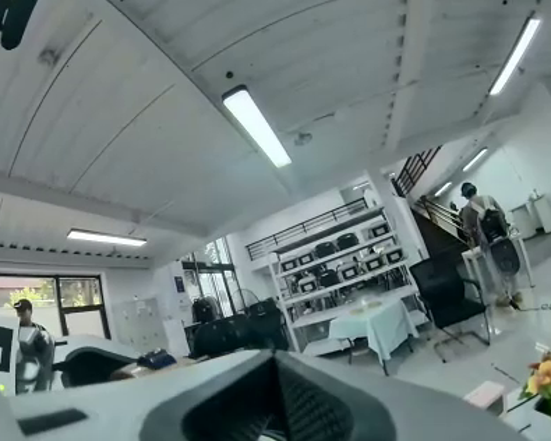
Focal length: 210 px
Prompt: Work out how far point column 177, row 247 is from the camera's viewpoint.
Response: 4036 mm.

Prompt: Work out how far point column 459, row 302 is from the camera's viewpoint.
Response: 1575 mm.

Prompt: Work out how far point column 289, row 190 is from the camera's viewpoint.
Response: 3675 mm.

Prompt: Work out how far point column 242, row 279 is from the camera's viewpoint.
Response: 4242 mm.

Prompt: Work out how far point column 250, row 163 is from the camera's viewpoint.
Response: 2778 mm.

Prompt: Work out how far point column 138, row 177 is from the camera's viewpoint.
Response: 2219 mm.

